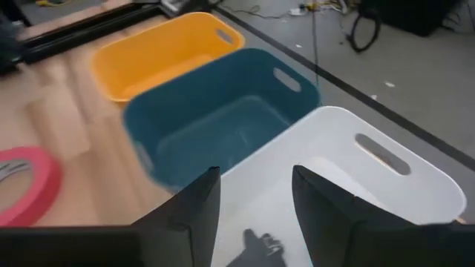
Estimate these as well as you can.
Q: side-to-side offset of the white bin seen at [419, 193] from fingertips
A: Close to 5.8in to the right.
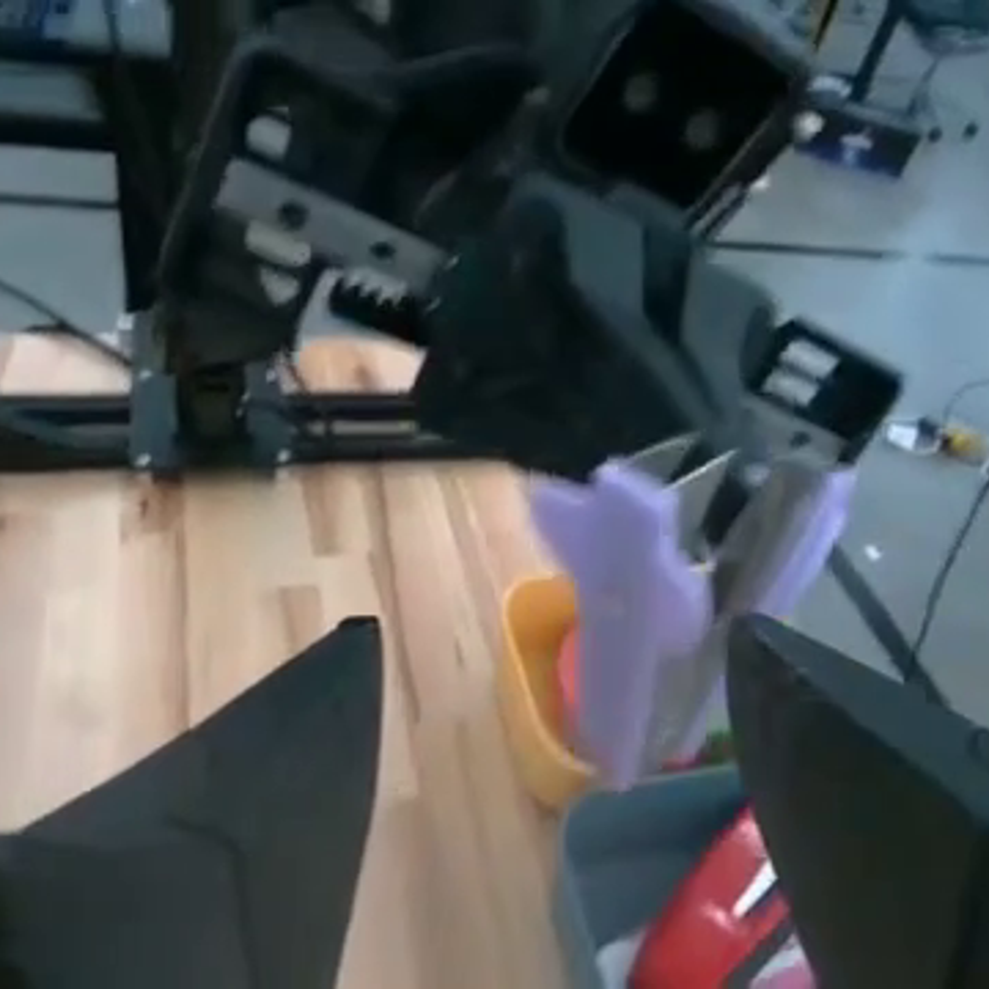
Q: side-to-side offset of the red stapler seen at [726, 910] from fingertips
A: Close to 4.6in to the right.
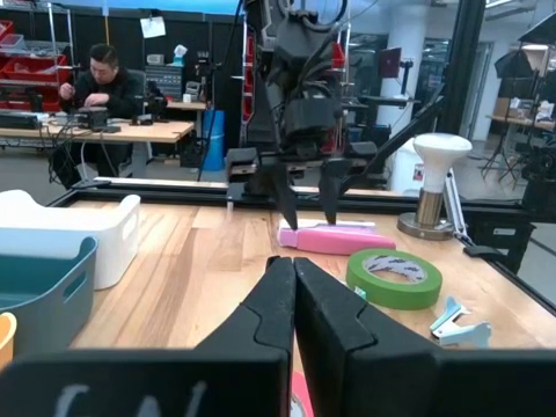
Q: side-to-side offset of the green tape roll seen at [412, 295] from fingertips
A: Close to 6.7in to the right.
